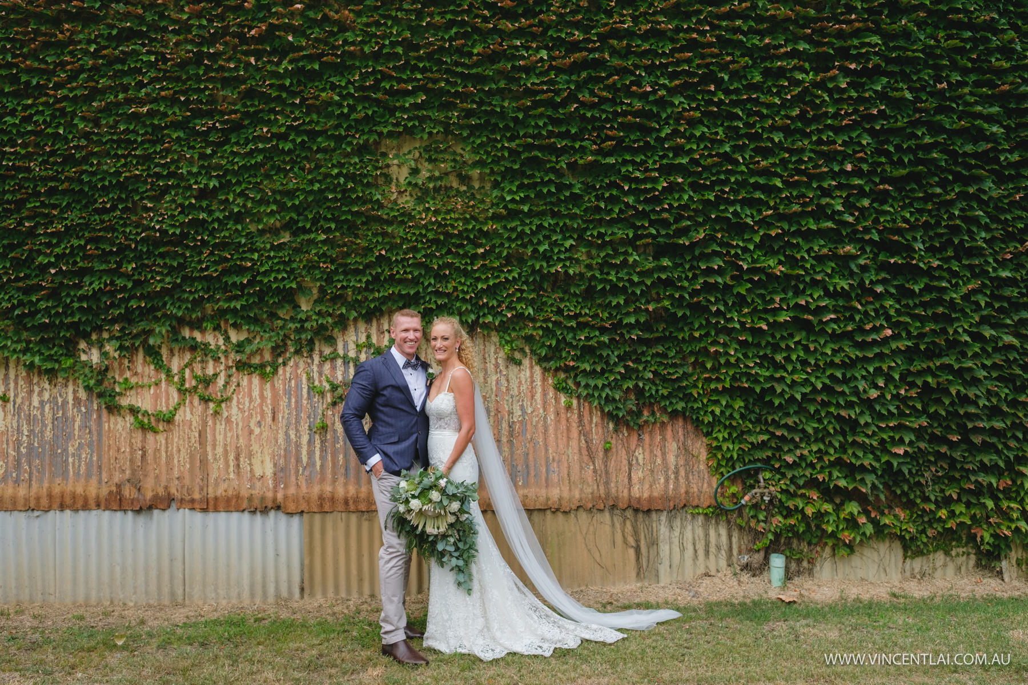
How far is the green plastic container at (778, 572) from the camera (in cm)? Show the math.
Opposite edges: (777, 553), (776, 587)
True size ≈ 30.3 cm
Apparent size = √((777 - 776)² + (587 - 553)²) = 34 px
Focal length ≈ 590 px
Depth = focal length × true size / apparent size = 590 × 30.3 / 34 = 525.8 cm
